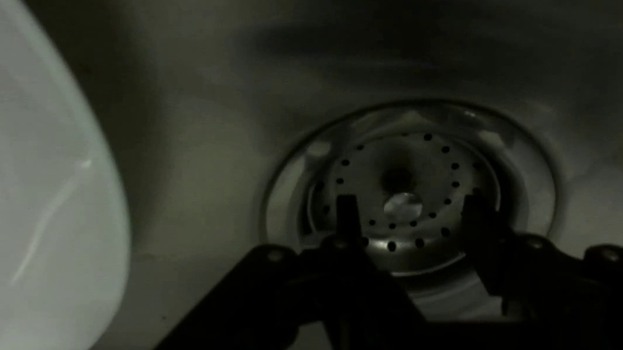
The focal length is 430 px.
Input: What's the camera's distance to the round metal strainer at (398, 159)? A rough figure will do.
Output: Approx. 6 inches.
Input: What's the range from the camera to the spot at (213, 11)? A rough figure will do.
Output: Approx. 5 inches.
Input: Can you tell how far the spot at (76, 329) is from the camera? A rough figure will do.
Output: Approx. 6 inches.
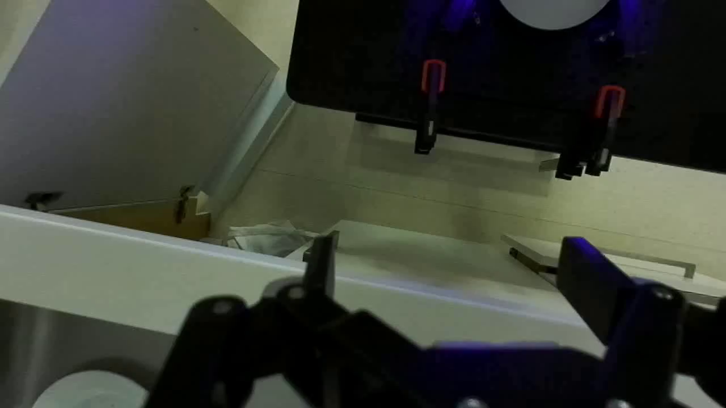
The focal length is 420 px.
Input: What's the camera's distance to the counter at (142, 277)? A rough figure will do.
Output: Approx. 18 inches.
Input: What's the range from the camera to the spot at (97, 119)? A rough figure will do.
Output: Approx. 28 inches.
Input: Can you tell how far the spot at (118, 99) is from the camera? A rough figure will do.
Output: Approx. 28 inches.
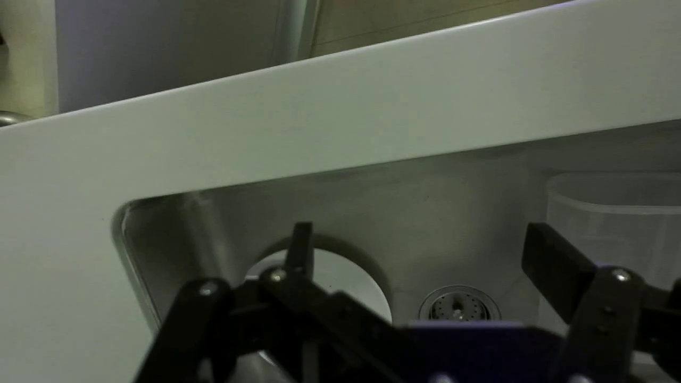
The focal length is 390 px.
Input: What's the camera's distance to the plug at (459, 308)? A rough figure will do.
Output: Approx. 22 inches.
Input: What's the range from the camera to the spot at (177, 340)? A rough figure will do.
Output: Approx. 3 inches.
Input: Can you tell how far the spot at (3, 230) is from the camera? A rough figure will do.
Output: Approx. 18 inches.
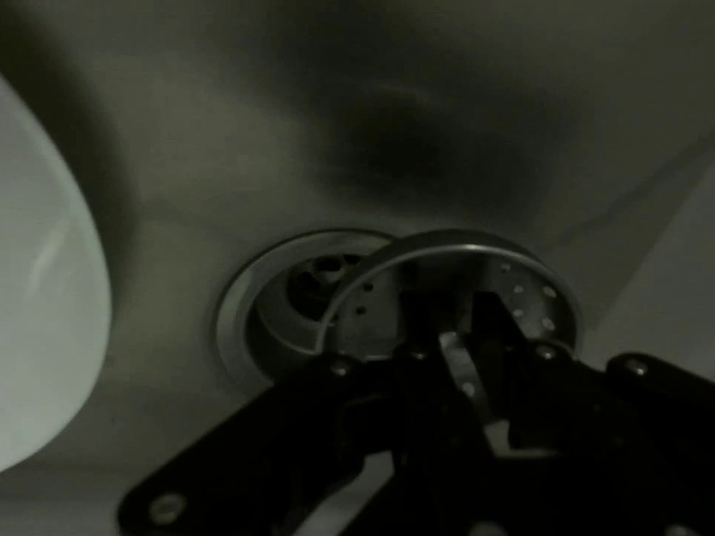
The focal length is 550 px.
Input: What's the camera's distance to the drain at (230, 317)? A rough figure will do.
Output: Approx. 10 inches.
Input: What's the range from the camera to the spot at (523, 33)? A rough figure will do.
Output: Approx. 7 inches.
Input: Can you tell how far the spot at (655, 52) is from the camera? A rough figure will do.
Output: Approx. 8 inches.
